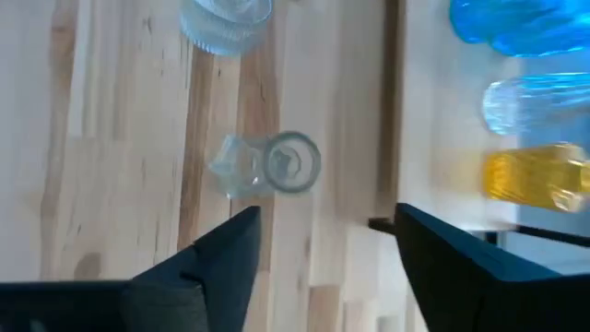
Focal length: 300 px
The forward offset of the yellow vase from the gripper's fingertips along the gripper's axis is 7 inches.
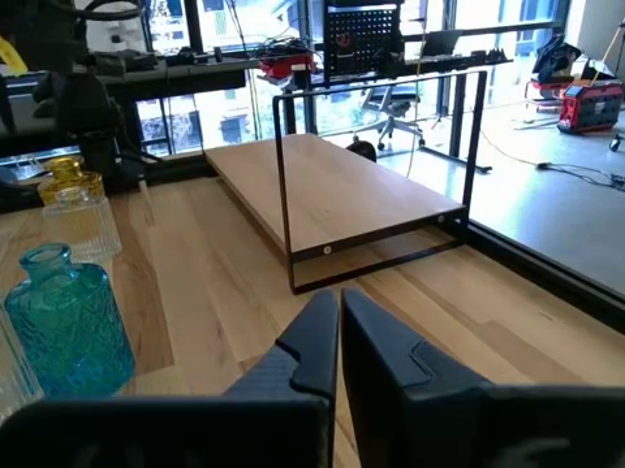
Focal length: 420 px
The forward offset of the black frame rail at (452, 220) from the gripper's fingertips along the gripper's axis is 14 inches.
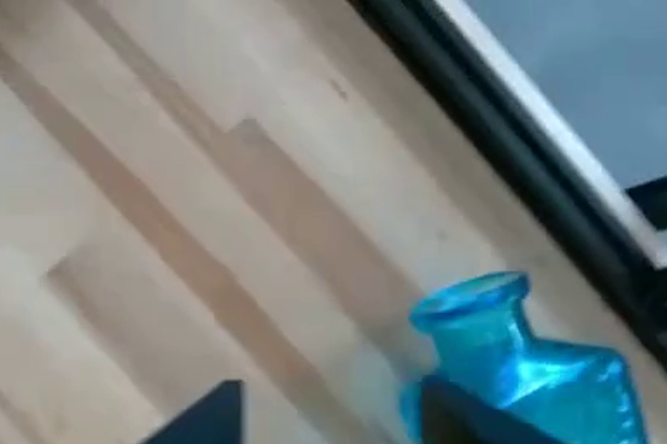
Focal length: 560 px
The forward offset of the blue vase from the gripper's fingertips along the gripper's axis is 3 inches.
